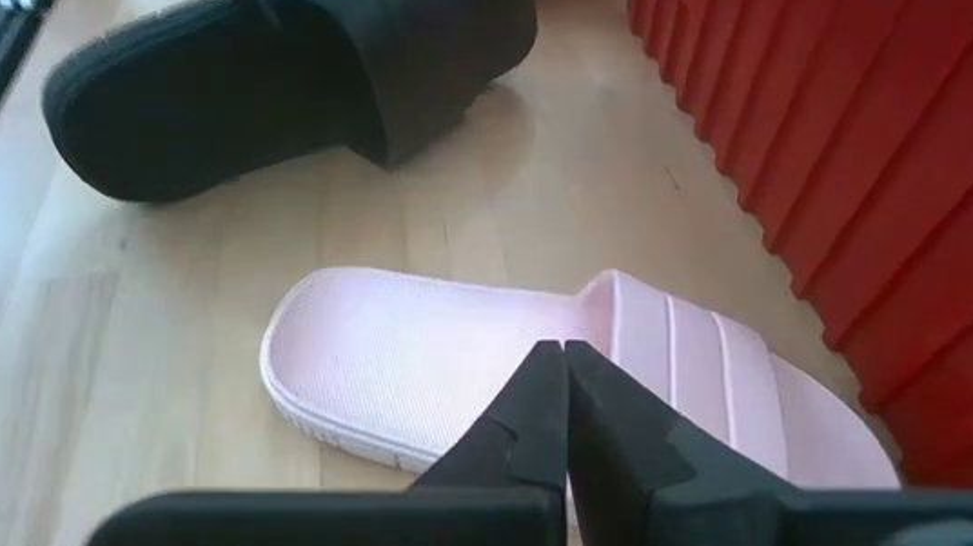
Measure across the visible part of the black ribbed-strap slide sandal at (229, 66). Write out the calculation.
Real size ≈ 26.1 cm
Edge pixels: (43, 96), (534, 17)
Size in the image = √((534 - 43)² + (96 - 17)²) = 497 px
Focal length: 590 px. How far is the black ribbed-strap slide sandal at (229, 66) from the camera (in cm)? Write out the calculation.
Distance from the camera = focal length · real size / size in the image = 590 · 26.1 / 497 = 31.0 cm
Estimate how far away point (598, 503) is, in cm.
8.1
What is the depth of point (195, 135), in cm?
29.7
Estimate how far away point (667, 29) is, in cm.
40.1
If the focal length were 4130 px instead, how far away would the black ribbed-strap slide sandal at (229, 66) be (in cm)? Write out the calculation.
Distance from the camera = focal length · real size / size in the image = 4130 · 26.1 / 497 = 216.9 cm
